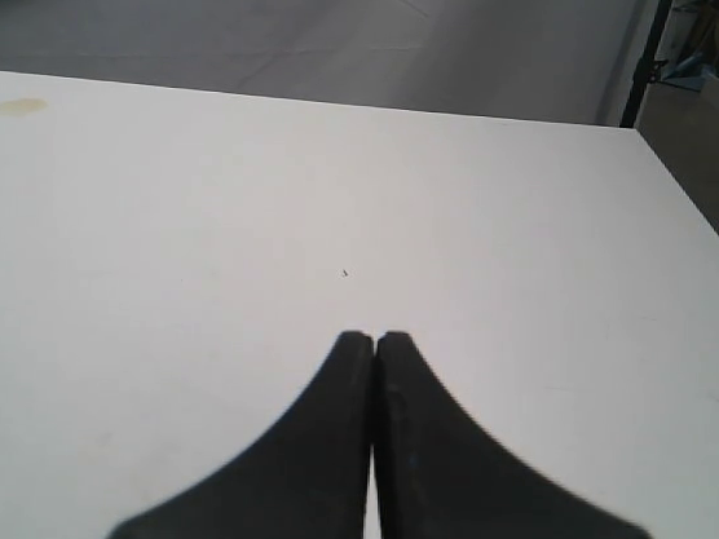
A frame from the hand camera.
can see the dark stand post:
YES.
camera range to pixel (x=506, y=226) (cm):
51.9
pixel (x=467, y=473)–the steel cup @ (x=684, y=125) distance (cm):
Not in the image.
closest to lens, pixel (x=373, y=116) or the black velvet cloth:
Black velvet cloth not found.
